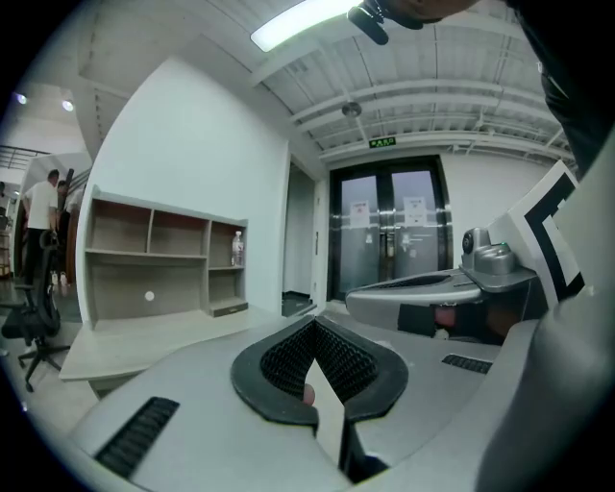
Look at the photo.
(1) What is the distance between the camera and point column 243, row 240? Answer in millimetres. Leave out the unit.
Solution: 925
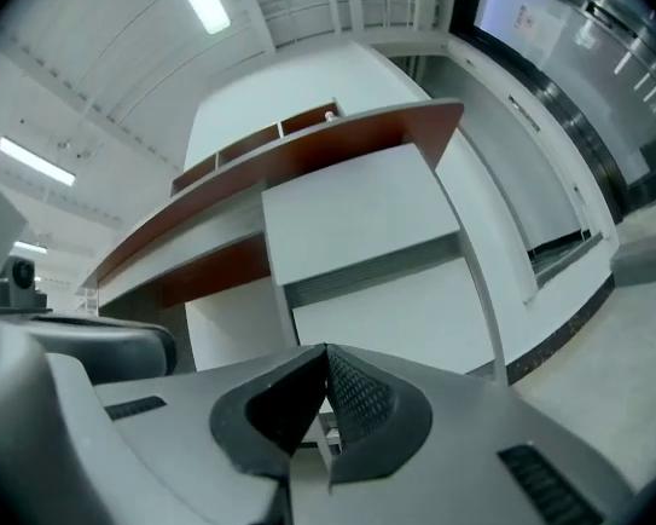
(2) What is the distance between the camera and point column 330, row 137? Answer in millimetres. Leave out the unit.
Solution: 195
